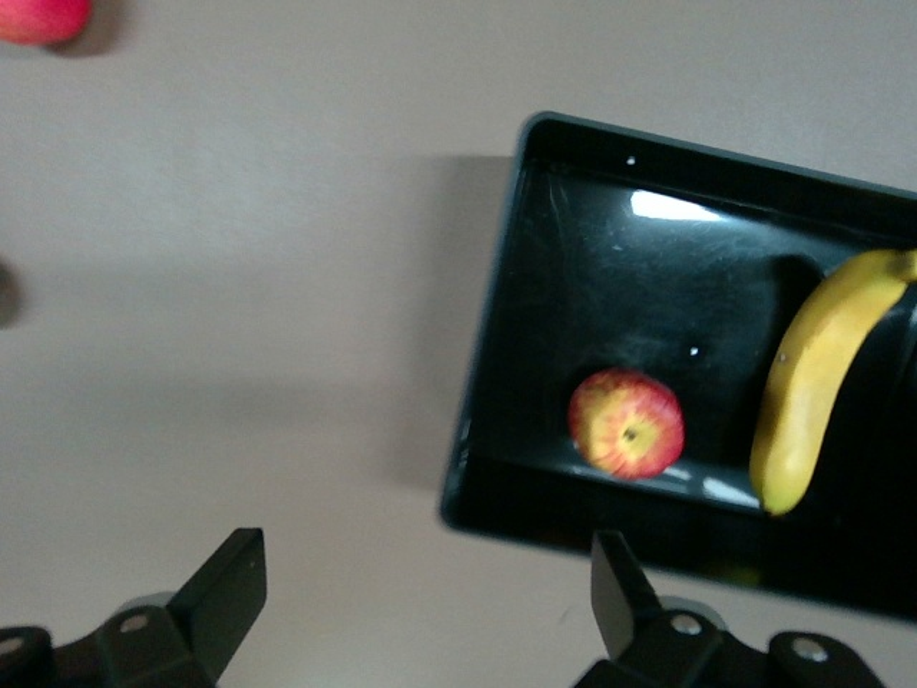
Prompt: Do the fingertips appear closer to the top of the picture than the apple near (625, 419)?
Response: No

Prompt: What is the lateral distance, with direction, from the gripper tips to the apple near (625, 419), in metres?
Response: Right: 0.112 metres

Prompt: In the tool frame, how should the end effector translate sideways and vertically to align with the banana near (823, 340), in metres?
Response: Right: 0.242 metres, up: 0.052 metres

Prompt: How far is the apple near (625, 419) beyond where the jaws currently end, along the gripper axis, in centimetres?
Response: 18.5 centimetres

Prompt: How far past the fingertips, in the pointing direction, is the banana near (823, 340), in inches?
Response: 7.7 inches

